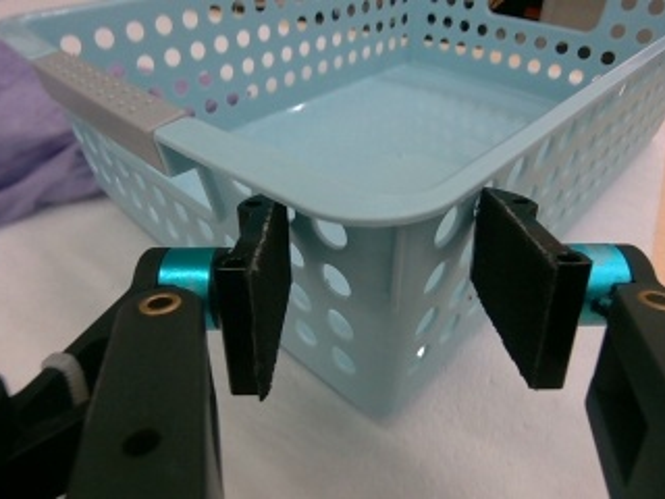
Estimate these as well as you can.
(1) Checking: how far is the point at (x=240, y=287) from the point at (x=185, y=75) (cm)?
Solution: About 22.0 cm.
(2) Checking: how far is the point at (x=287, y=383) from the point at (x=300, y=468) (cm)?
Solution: About 3.0 cm.
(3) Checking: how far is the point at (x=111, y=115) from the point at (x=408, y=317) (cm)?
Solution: About 9.9 cm.
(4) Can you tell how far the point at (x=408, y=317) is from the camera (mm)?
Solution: That's 103 mm.
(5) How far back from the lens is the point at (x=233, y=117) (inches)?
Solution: Estimated at 11.4 in.
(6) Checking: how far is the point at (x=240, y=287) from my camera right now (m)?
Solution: It's roughly 0.074 m from the lens.
